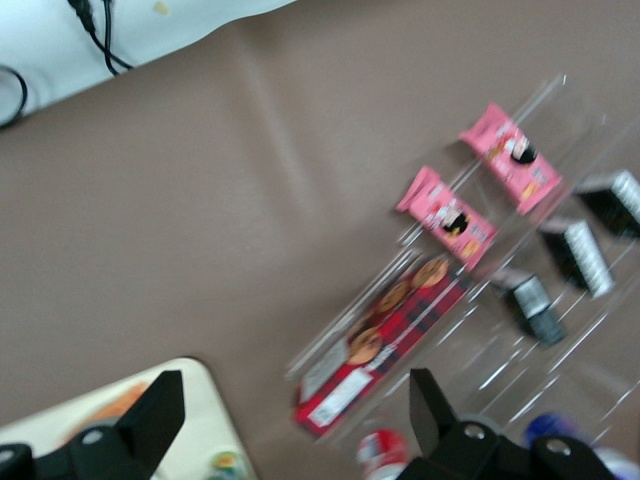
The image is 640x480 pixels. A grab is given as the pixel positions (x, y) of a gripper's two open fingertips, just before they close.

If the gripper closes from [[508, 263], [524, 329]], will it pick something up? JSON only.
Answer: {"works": false, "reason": "finger_hits_object"}

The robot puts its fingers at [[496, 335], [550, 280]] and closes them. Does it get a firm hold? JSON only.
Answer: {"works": true}

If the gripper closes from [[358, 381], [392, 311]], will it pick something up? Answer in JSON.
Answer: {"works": false, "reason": "too_narrow"}

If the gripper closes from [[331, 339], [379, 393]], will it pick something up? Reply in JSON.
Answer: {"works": true}

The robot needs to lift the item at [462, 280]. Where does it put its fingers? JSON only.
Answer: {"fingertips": [[349, 316], [400, 375]]}

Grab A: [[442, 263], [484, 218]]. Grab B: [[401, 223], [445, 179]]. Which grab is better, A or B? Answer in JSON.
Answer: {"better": "B", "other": "blocked"}

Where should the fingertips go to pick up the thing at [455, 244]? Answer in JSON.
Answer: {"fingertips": [[414, 232], [441, 173]]}

